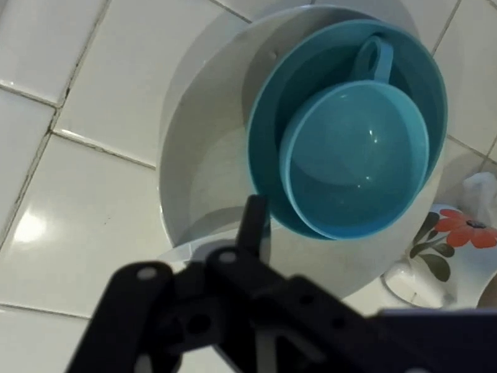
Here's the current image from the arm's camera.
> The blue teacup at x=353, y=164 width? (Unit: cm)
~10.1 centimetres.
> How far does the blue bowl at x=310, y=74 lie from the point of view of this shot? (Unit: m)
~0.285 metres.
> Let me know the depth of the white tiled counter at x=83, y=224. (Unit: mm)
~286 millimetres.
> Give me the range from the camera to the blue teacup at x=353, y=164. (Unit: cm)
~32.1 centimetres.
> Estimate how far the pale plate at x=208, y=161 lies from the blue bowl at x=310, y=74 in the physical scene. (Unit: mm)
~86 millimetres.
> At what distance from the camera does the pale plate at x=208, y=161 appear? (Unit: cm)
~29.4 centimetres.
